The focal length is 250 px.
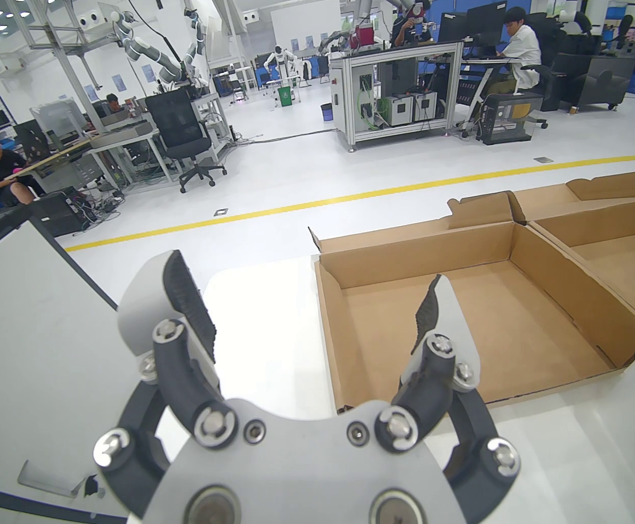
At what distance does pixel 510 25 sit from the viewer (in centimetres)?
249.4

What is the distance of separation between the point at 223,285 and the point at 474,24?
3.63 m

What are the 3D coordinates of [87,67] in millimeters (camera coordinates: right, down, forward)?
(-3771, -3205, 3452)

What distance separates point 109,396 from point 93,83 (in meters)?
5.67

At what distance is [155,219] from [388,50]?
308.7 cm

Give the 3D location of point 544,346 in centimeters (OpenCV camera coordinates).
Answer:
(27.2, 10.1, 28.5)

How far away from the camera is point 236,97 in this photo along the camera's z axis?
602.5cm

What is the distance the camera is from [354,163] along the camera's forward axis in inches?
108.37

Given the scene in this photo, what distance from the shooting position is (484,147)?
8.440 ft

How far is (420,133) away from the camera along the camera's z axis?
318.2 centimetres

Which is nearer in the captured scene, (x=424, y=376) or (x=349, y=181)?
(x=424, y=376)

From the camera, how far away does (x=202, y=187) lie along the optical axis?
297.1 cm

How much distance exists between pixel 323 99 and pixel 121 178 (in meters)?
4.28

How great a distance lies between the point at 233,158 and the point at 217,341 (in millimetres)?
3820

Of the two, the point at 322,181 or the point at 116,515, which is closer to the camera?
the point at 116,515

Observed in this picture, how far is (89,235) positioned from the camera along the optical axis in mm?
2529

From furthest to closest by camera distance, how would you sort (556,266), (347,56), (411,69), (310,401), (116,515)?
(411,69)
(347,56)
(116,515)
(556,266)
(310,401)

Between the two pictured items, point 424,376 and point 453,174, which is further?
point 453,174

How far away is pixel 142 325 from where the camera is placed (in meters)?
0.08

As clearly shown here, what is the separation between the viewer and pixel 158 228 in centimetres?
236.7

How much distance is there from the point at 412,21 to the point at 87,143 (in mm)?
4526

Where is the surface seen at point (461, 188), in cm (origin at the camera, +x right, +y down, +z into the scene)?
(121.0, -62.0, 206.3)

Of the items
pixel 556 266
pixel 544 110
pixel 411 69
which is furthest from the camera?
pixel 544 110
